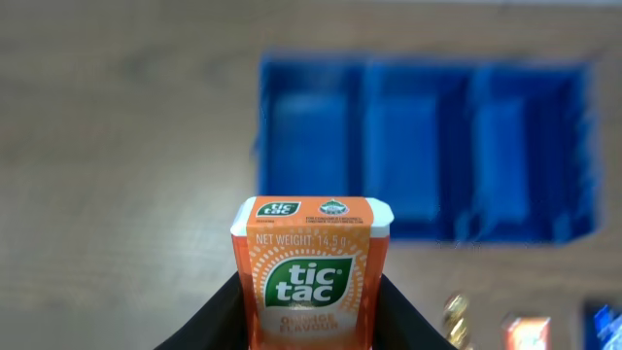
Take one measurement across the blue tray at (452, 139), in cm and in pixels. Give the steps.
True size ≈ 17.1 cm
Opposite edges: (424, 239), (430, 60)
Size in pixels = √((430 - 424)² + (239 - 60)²) = 179 px
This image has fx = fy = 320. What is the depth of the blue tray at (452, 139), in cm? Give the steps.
Distance from the camera = focal length × true size / size in pixels = 320 × 17.1 / 179 = 30.6 cm
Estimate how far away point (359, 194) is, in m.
0.303
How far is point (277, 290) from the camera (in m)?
0.073
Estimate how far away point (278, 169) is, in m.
0.343
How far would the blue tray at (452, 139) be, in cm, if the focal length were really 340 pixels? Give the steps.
Distance from the camera = focal length × true size / size in pixels = 340 × 17.1 / 179 = 32.5 cm
